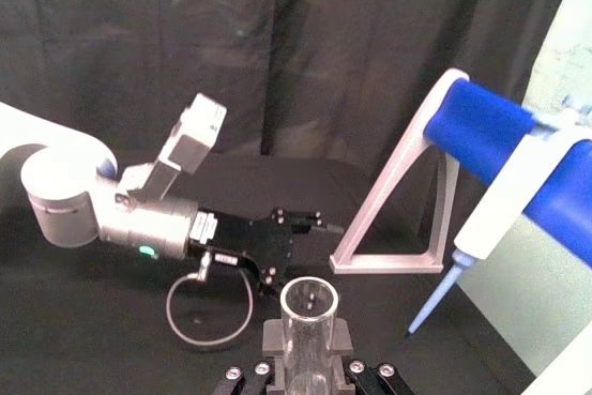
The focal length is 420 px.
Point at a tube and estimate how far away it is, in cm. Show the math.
Position in the image: (308, 298)
Endpoints: (284, 347), (331, 347)
Apparent size = 331 - 284 = 47 px
Physical size ≈ 1.5 cm
Distance = focal length · physical size / apparent size = 420 · 1.5 / 47 = 13.4 cm
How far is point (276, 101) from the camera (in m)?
0.807
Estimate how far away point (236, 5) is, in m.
0.686
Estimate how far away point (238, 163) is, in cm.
80.4
